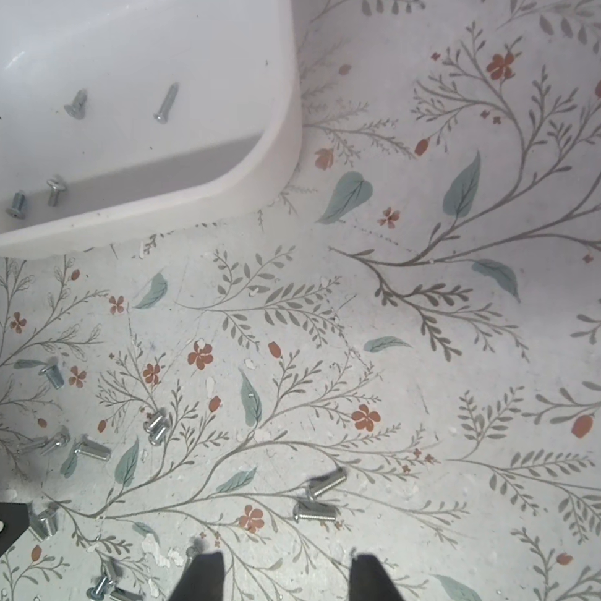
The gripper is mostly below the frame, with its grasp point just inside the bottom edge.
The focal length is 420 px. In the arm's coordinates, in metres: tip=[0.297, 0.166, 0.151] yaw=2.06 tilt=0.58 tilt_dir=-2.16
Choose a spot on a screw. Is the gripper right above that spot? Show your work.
Screw: at (171, 94)
Where the gripper would land: (362, 453)
Offset right in the image ≈ -0.117 m
Offset up in the image ≈ 0.203 m
Image right, in the arm's axes = (cos(yaw), sin(yaw)) = (cos(2.06), sin(2.06)) = (-0.470, 0.883)
Image up, in the arm's axes = (-sin(yaw), cos(yaw)) = (-0.883, -0.470)
Move = offset right × image right + offset up × image up = -0.117 × (-0.470, 0.883) + 0.203 × (-0.883, -0.470) = (-0.124, -0.199) m
Goal = tip + move = (0.297, 0.166) + (-0.124, -0.199) = (0.173, -0.033) m
Distance to move = √((-0.124)² + (-0.199)²) = 0.234 m
Lined up (within 0.02 m)? 0.234 ≥ 0.02, so no
